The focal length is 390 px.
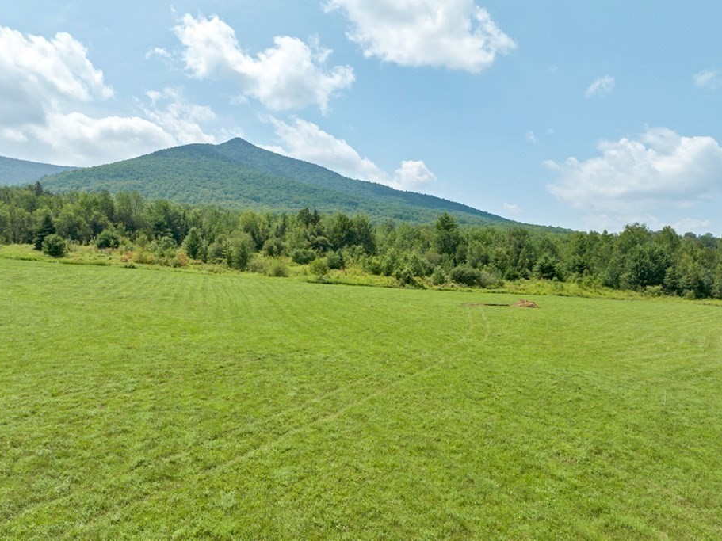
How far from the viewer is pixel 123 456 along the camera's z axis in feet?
28.9

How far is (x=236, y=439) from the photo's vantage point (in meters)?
9.99

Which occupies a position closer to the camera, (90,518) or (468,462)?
(90,518)

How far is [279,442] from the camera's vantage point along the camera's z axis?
1004 centimetres

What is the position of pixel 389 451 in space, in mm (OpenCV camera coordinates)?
(750, 4740, 10113)

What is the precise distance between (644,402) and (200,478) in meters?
15.9

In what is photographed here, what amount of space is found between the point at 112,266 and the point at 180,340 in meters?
40.4

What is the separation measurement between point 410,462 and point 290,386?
5712 mm

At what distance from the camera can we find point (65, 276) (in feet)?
116

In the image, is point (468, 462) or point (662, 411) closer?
point (468, 462)

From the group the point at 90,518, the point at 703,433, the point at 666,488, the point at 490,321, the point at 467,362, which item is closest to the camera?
the point at 90,518

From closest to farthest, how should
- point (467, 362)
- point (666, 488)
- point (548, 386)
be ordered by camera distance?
point (666, 488)
point (548, 386)
point (467, 362)

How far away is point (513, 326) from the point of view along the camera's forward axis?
30403mm

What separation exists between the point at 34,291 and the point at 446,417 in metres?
29.5

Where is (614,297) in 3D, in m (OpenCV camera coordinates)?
(48.68, 5.23, 74.06)

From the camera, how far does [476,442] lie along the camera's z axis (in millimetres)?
10859

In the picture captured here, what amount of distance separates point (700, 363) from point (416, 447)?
67.2ft

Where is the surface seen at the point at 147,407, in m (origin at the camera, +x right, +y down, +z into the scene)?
(-6.21, 3.99, 11.22)

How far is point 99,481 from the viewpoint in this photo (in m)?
7.96

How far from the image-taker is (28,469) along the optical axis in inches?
318

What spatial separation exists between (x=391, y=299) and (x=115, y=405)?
32381 millimetres

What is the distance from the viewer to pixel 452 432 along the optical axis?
37.4 feet
